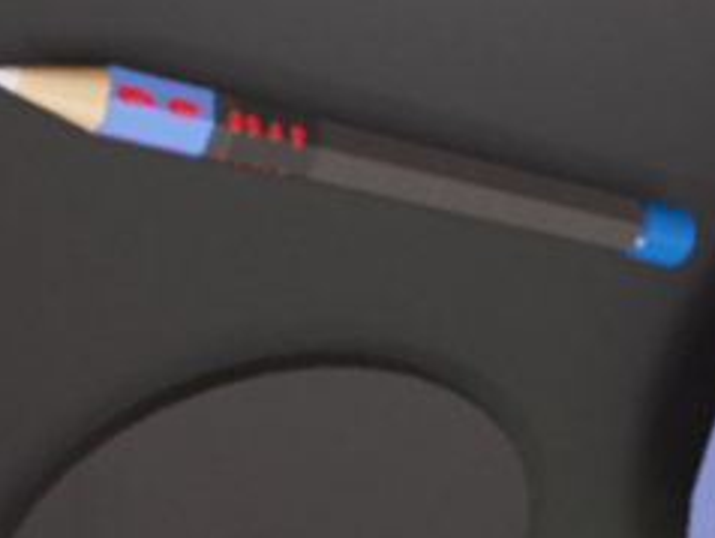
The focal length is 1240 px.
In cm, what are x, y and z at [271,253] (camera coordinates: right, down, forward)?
(-1.2, -0.2, 18.0)

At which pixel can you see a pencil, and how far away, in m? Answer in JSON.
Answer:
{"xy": [349, 157], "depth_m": 0.164}

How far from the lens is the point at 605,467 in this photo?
23.0 centimetres

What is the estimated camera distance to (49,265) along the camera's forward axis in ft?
0.555

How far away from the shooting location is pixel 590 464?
0.229m

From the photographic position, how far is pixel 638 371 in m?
0.218

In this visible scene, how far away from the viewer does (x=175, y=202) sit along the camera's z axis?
6.68 inches

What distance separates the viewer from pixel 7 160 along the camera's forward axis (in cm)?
15.9

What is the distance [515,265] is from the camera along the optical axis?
19.5 cm

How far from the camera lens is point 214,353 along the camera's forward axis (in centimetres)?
18.7

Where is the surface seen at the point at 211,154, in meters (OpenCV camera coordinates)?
(-0.018, -0.014, 0.157)
